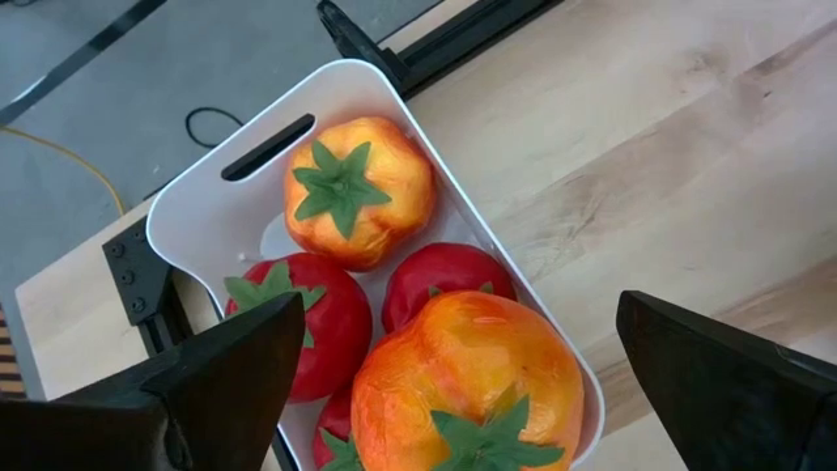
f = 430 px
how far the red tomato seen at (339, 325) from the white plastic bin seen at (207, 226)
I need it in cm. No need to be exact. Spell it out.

ten centimetres

